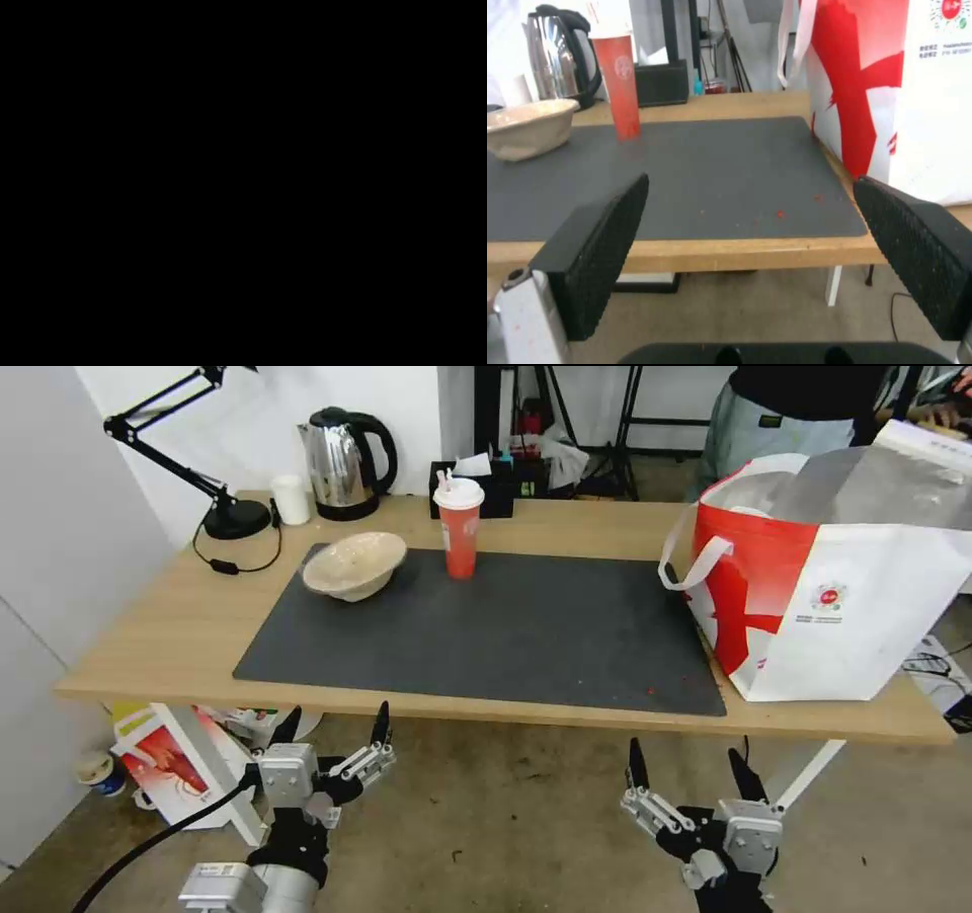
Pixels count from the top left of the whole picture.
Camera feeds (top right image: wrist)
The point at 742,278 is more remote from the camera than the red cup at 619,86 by 787 millimeters.
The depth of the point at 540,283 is 63 millimeters.
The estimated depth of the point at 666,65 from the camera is 799 millimeters.
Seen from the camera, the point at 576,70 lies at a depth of 801 millimeters.
